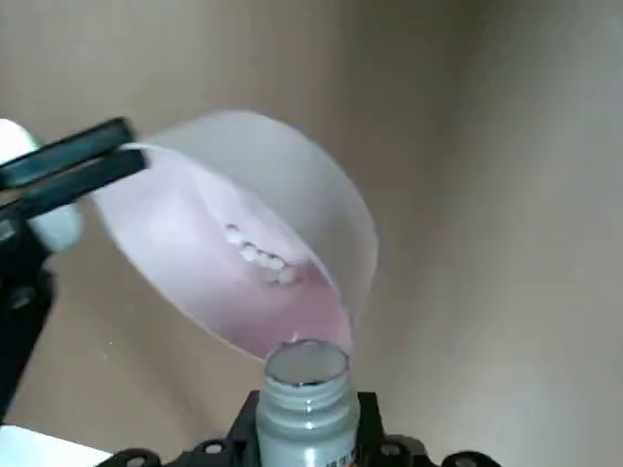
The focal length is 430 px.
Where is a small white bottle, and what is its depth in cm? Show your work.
Pixel: (309, 406)
Endpoints: (258, 436), (355, 436)
Size in pixels = 355 - 258 = 97 px
Real size: about 2.8 cm
Depth = focal length * real size / size in pixels = 430 * 2.8 / 97 = 12.4 cm
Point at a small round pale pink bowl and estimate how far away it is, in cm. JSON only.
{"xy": [228, 169], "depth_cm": 15.2}
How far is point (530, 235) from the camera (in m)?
0.400
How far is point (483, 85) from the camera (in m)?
0.366
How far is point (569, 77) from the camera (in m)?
0.351
